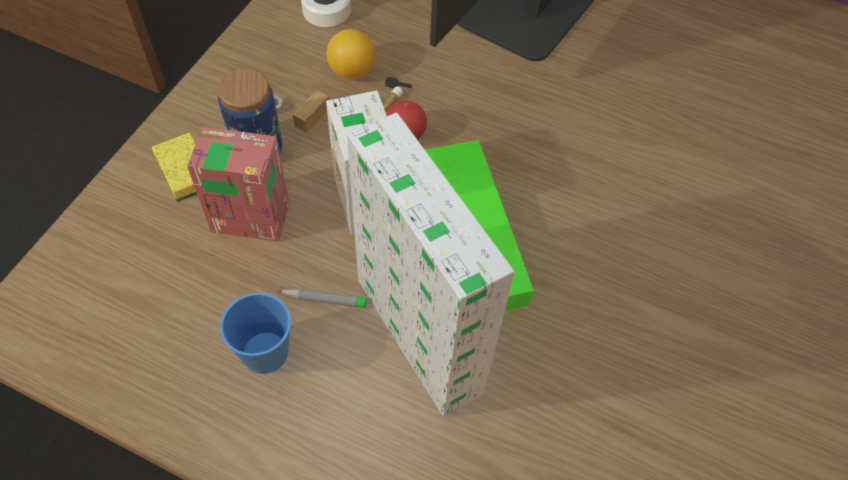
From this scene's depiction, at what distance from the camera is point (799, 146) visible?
3.901 feet

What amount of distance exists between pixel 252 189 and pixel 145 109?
148.4cm

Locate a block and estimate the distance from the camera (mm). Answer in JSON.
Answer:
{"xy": [311, 111], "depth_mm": 1161}

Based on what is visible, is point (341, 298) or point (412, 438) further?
point (341, 298)

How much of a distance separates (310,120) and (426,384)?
440mm

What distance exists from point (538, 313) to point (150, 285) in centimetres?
50.2

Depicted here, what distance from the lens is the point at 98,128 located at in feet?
7.406

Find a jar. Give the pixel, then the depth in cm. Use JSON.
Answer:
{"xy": [248, 104], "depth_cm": 103.1}

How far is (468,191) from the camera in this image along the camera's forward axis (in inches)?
42.40

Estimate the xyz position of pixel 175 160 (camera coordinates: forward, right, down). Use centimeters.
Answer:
(110.8, -34.5, -11.0)

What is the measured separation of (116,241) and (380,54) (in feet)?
1.617

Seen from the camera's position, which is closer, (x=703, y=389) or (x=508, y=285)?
(x=508, y=285)

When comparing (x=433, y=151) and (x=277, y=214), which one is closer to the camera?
(x=277, y=214)

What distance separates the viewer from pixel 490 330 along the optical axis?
80.0 centimetres

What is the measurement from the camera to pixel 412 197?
752 millimetres

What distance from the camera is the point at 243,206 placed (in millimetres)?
1011

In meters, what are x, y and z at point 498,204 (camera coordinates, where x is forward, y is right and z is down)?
(1.067, 0.100, -0.047)

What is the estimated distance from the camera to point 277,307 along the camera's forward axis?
3.103ft

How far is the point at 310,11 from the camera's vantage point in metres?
1.269
